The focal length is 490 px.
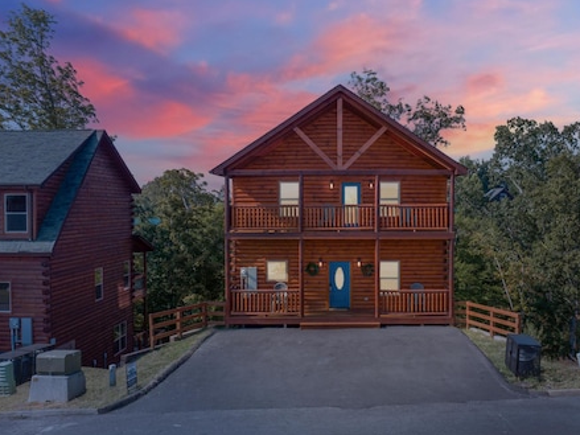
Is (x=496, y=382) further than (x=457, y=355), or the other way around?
(x=457, y=355)

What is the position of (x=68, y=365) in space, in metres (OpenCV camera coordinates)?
(-5.40, 3.65, 12.53)

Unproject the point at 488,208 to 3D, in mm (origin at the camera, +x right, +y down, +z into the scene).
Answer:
(15200, -715, 36058)

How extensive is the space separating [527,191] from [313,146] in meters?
15.1

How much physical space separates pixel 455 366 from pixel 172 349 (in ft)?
30.7

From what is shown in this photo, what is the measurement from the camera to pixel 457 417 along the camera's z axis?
1019cm

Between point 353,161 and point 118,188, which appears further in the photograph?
point 118,188

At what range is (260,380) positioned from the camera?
13.4 m

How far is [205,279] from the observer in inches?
1229

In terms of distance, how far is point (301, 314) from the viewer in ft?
62.3

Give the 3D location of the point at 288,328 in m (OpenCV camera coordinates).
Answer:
(-0.01, 4.30, 18.88)

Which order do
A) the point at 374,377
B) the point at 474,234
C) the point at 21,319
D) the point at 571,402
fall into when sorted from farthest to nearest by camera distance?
1. the point at 474,234
2. the point at 21,319
3. the point at 374,377
4. the point at 571,402

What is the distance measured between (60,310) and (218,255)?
1227 centimetres

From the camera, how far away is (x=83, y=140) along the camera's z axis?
23.2 m

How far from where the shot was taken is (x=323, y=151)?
20.9 m

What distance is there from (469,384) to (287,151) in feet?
40.2

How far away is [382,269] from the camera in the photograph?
67.4 feet

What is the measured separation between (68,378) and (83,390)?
2.60 feet

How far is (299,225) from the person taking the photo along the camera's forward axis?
19.3 meters

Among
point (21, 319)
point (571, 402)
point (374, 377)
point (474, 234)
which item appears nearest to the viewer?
point (571, 402)

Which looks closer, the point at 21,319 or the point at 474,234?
the point at 21,319

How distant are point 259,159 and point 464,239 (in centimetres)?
1930

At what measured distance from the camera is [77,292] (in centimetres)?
2152
